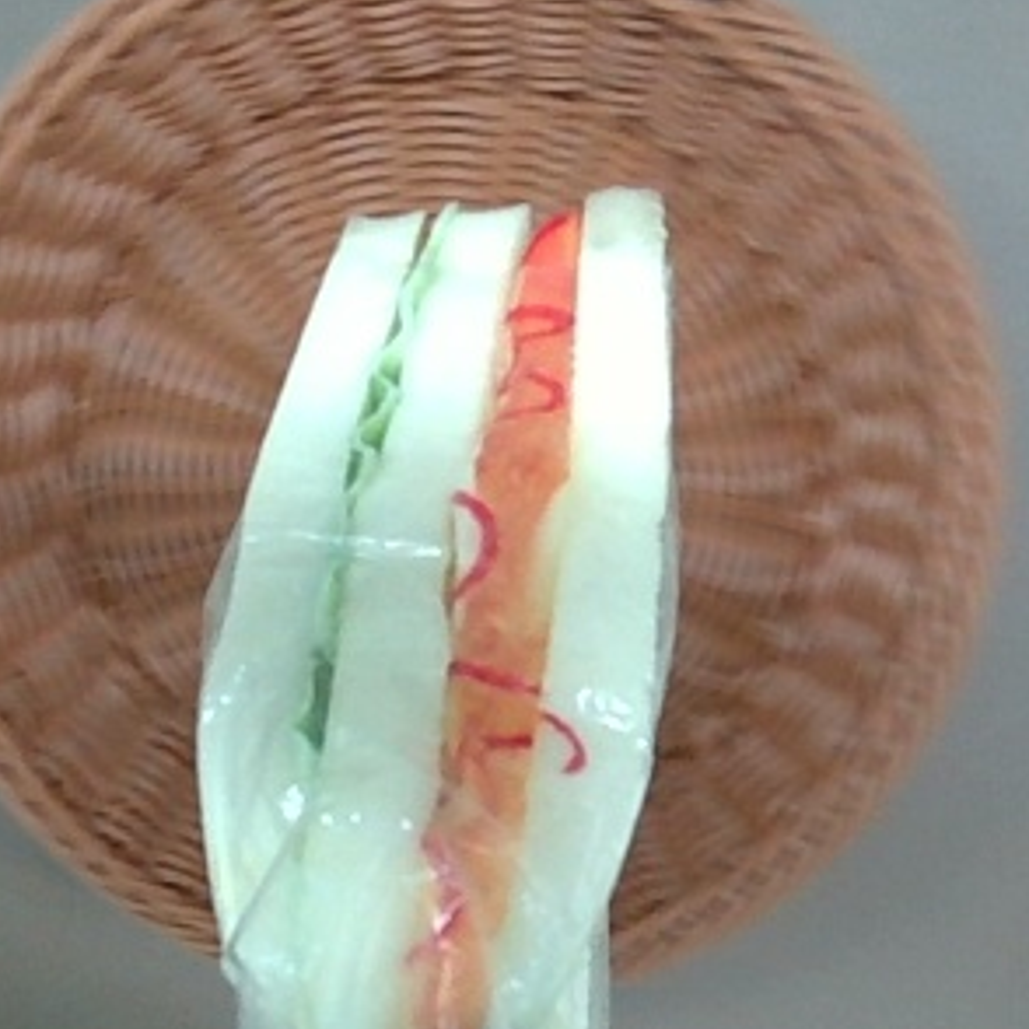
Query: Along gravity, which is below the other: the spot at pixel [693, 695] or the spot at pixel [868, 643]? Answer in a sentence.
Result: The spot at pixel [693, 695] is lower.
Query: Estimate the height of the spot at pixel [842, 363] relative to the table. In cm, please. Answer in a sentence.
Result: Its height is 2.7 cm.
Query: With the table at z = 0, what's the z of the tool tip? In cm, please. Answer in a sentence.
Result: I'd estimate 25.7 cm.
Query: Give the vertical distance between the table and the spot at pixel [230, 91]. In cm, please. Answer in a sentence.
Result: Its height is 2.5 cm.
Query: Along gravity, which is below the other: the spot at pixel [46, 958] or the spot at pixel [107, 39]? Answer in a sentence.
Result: The spot at pixel [46, 958] is lower.
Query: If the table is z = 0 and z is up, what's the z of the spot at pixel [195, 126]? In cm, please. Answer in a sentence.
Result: Its height is 2.4 cm.
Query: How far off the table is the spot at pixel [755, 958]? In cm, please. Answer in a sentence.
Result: Its height is 0.0 cm.
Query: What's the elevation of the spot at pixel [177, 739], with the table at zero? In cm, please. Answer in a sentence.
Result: It's 1.6 cm up.
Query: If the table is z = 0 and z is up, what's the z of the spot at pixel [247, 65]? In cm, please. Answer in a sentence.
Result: It's 3.1 cm up.
